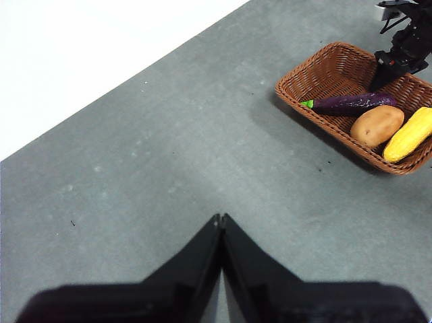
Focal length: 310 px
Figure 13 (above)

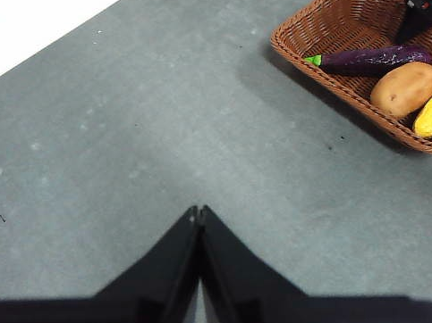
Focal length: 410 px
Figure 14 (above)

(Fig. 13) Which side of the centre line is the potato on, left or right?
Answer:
right
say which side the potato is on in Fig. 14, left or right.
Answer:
right
